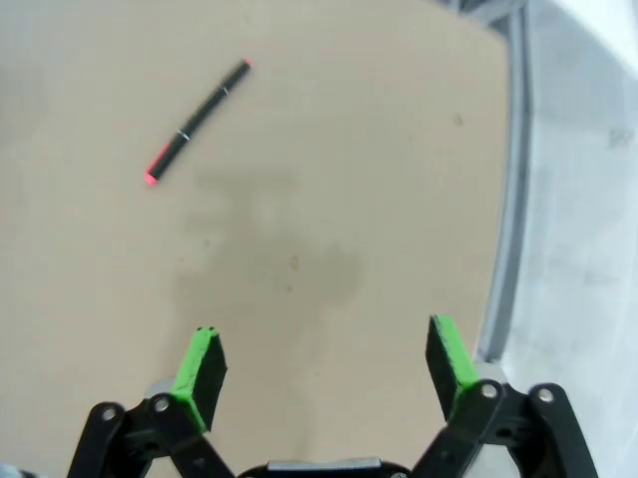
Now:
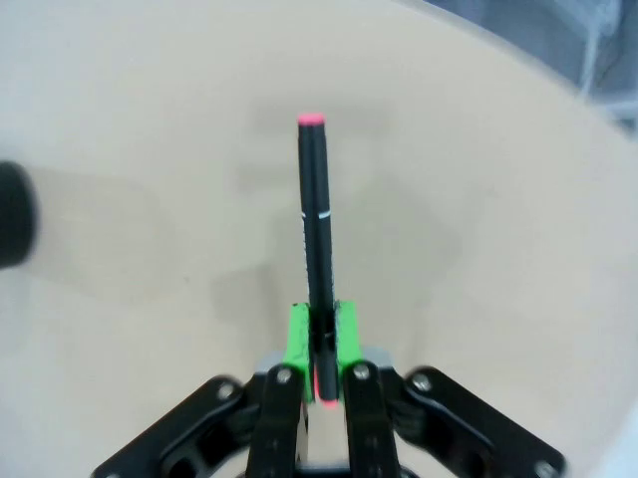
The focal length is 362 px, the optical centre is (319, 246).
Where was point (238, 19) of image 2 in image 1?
out of view
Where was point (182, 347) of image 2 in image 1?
[44, 161]
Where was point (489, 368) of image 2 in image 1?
[281, 143]
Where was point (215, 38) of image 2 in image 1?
out of view
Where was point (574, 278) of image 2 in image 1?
[342, 68]
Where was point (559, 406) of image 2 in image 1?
[383, 190]
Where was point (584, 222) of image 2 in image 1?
[338, 29]
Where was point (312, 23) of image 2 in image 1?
out of view
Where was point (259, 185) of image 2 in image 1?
[94, 42]
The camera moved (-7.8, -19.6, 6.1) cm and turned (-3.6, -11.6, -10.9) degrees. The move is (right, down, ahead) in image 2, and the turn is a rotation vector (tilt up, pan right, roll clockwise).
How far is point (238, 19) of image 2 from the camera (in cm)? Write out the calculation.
Match in image 1: out of view, so can't triangulate
Estimated depth ≈ 17.9 cm
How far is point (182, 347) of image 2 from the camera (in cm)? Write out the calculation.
Match in image 1: (44, 161)
Lens distortion: too large to triangulate
Estimated depth ≈ 21.9 cm
